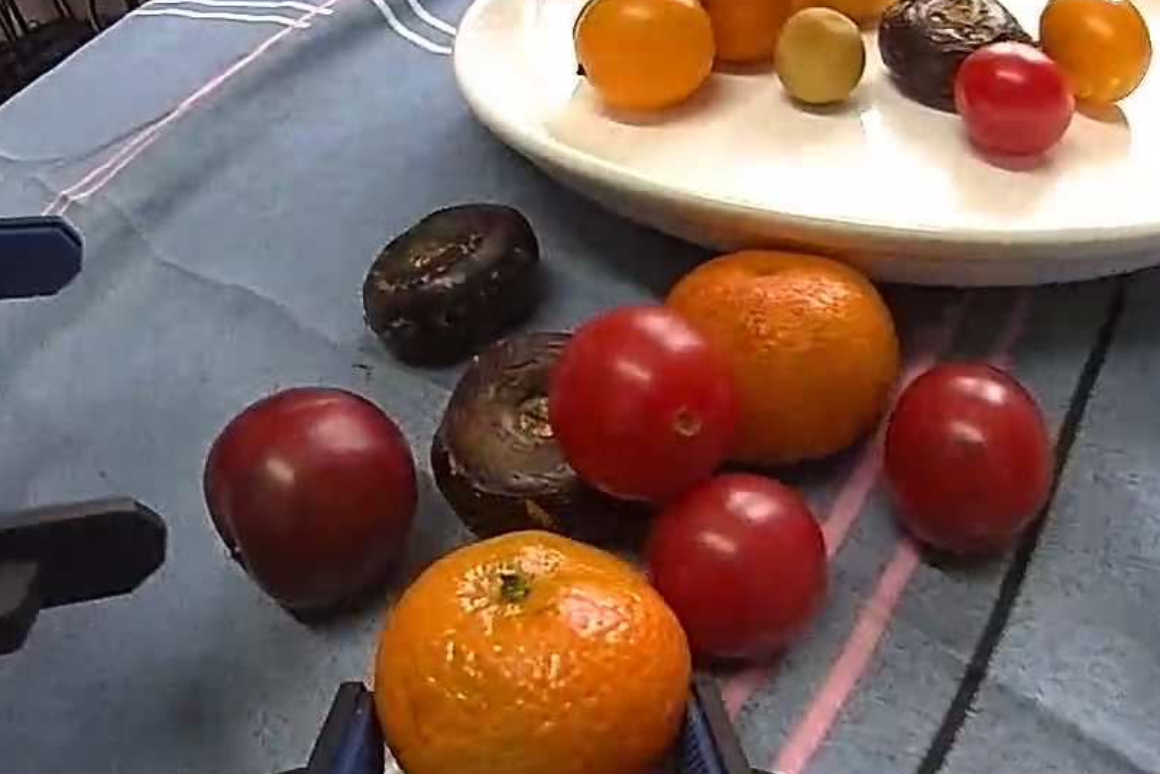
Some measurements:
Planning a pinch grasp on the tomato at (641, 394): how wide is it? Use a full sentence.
A gripper closing on the tomato at (641, 394) needs an opening of about 0.028 meters.
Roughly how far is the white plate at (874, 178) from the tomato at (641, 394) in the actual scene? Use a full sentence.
The distance from the white plate at (874, 178) to the tomato at (641, 394) is 0.116 meters.
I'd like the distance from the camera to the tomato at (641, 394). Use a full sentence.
The estimated depth of the tomato at (641, 394) from the camera is 0.127 meters.
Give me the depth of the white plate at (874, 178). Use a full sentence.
The range from the camera to the white plate at (874, 178) is 0.198 meters.
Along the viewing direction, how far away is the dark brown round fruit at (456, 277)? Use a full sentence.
The photo places the dark brown round fruit at (456, 277) at a depth of 0.187 meters.
